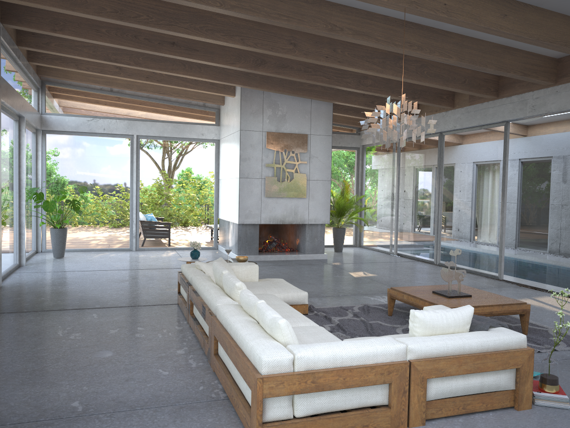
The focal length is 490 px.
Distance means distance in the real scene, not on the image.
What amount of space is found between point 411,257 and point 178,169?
580 cm

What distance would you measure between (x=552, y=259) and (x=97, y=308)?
33.0ft

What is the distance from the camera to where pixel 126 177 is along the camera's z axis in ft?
37.4

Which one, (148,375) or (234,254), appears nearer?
(148,375)

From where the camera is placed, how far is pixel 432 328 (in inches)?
131

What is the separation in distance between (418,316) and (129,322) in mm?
3306

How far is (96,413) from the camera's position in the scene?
3.18m

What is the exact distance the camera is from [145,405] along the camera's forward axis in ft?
10.9

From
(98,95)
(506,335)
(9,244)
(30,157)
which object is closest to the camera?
(506,335)

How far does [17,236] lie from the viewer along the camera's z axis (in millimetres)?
8820

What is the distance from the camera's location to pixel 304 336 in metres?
3.91

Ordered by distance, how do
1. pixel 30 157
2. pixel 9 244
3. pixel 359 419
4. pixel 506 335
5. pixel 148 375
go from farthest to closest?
pixel 30 157, pixel 9 244, pixel 148 375, pixel 506 335, pixel 359 419

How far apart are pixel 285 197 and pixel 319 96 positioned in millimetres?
2161

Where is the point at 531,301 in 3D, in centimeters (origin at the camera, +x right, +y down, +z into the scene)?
(343, 122, 687)

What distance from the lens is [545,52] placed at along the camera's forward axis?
7106 mm

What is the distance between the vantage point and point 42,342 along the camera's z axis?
181 inches

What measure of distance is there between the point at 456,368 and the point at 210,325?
6.39ft

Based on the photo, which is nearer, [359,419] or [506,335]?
[359,419]

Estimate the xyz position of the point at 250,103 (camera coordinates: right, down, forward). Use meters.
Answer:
(-0.70, -2.26, 10.08)

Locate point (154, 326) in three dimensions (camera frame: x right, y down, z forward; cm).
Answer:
(-138, 119, 520)

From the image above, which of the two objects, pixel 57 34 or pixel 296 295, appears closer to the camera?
pixel 296 295

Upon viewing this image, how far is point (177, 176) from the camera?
38.7ft

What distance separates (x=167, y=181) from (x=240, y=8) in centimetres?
659
